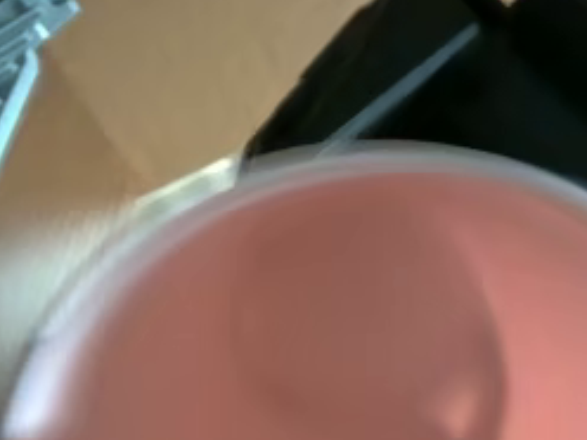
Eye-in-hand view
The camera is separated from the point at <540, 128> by 0.18 m.
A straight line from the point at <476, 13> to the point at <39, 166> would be 0.64 m long.
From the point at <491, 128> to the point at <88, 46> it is 0.77 m.
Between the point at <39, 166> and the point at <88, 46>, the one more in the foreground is the point at <39, 166>.
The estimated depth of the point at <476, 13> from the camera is 0.19 m.
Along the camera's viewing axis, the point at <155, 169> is 0.98 m out.
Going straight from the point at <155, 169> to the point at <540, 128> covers 0.83 m.
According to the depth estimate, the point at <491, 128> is 0.18 m from the camera.
